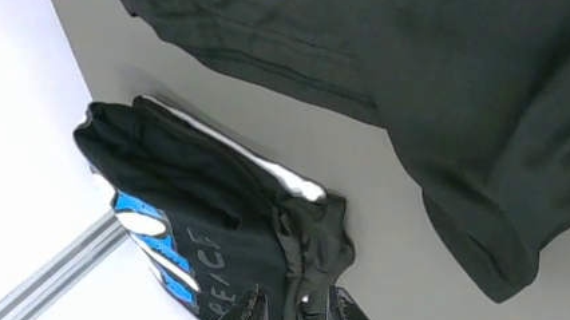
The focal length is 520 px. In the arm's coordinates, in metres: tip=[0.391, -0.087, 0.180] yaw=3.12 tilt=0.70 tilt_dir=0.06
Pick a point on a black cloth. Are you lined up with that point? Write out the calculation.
Black cloth: pixel (489, 35)
Where the gripper would land if it went straight down: (532, 51)
Gap right in the image ≈ -0.019 m
Gap up in the image ≈ 0.001 m
Image right, in the arm's axes = (cos(yaw), sin(yaw)) = (cos(3.12), sin(3.12)) = (-1.000, 0.022)
Image up, in the arm's axes = (-sin(yaw), cos(yaw)) = (-0.022, -1.000)
Move = gap right × image right + gap up × image up = -0.019 × (-1.000, 0.022) + 0.001 × (-0.022, -1.000) = (0.019, -0.001) m
New position = tip + move = (0.391, -0.087) + (0.019, -0.001) = (0.410, -0.088) m
Length of the move = √(0.019² + (-0.001)²) = 0.019 m
Lined up (within 0.02 m)? 0.019 < 0.02, so yes
